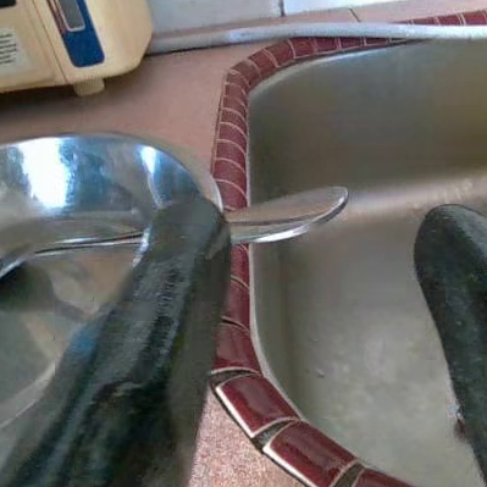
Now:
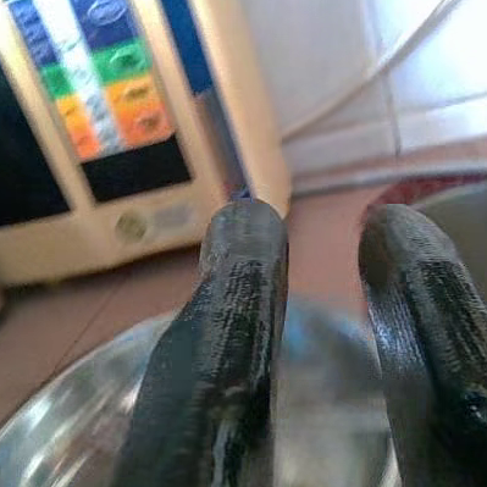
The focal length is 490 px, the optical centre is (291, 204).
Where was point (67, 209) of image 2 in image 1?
out of view
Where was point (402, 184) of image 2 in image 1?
[278, 45]
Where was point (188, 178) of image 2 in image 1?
[5, 3]
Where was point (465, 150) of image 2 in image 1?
[351, 15]
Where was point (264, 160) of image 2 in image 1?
out of view
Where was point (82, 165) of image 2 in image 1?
out of view
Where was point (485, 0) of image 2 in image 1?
out of view
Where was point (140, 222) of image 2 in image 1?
out of view
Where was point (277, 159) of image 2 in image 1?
out of view
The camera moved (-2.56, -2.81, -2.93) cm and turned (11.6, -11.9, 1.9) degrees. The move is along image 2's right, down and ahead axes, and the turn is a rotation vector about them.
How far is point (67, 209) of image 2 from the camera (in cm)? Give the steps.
Same point in image 1: out of view, so can't triangulate
Depth ≈ 32.7 cm
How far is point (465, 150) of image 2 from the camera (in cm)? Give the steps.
Same point in image 1: (351, 15)
Lens distortion: small
Without the rotation = (351, 15) rotated by (-11.6, 11.9, -1.9) degrees = (448, 113)
Parallax in y = 113 - 150 = -37 px
Pixels from centre = 113 - 204 = -91 px
Depth = (focal length × move down - pixels from centre × move ahead) / parallax = (490 × (-2.81) - (-91) × (-2.93)) / (-37) = (-1376.9 - 266.63) / (-37) = -1643.53 / (-37) = 44.4 cm
